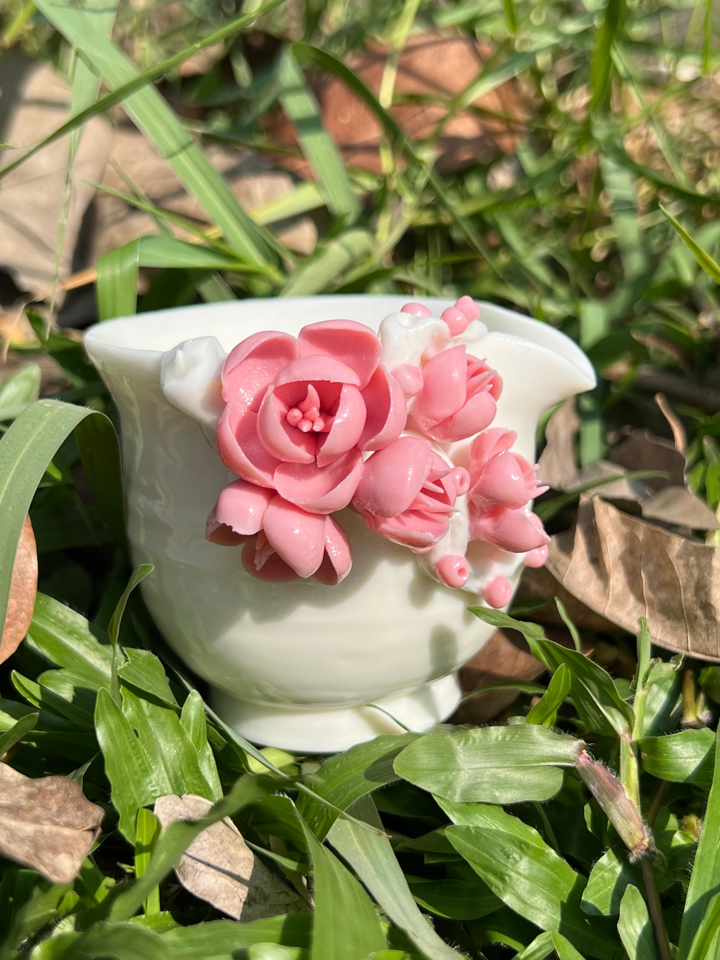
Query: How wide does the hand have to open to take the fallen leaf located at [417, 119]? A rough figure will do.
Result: Maybe 0.04 metres.
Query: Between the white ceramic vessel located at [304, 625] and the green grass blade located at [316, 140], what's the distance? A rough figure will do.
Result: My estimate is 0.17 metres.
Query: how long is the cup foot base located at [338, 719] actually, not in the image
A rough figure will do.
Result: Around 0.05 metres long.
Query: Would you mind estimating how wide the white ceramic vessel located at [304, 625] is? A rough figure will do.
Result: About 0.09 metres, judging by the image.
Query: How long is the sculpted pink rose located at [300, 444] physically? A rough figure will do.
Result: I make the sculpted pink rose located at [300, 444] about 0.04 metres.
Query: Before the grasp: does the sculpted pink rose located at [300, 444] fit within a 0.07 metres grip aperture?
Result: Yes
